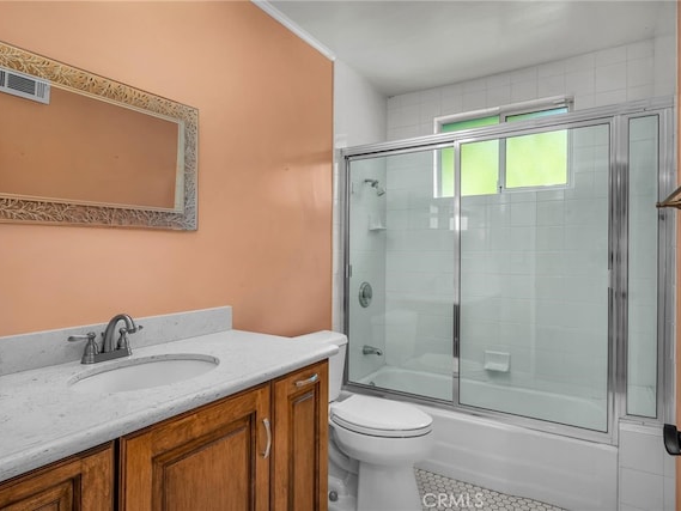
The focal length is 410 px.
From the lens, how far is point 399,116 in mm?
3334

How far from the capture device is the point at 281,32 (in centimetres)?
218

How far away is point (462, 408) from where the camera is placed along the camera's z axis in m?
2.38

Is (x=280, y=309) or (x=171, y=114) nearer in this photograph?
(x=171, y=114)

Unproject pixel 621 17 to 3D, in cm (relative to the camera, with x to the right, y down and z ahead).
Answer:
(154, -131, 224)

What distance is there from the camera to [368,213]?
287cm

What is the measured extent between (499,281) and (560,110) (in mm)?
1313

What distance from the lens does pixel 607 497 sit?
1.89 m

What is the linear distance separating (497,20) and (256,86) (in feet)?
4.53

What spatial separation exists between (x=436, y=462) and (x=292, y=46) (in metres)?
2.45

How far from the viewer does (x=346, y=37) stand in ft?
7.93

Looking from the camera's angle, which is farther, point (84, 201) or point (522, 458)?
point (522, 458)

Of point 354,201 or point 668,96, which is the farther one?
point 354,201

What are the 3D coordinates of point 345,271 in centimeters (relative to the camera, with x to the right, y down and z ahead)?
(3, 10, 275)

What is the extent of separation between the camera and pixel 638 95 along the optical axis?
253cm

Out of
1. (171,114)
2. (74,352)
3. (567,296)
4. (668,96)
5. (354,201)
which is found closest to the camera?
(74,352)

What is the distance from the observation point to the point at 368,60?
2727 millimetres

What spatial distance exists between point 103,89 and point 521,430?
238 centimetres

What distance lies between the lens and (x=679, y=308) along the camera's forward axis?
125 cm

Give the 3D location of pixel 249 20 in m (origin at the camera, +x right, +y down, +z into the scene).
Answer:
(-0.44, -1.13, 1.96)

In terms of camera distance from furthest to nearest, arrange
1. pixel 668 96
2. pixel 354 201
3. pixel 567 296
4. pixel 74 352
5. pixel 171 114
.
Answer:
pixel 354 201, pixel 567 296, pixel 668 96, pixel 171 114, pixel 74 352

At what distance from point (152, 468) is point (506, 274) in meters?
2.22

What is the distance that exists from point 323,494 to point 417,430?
19.7 inches
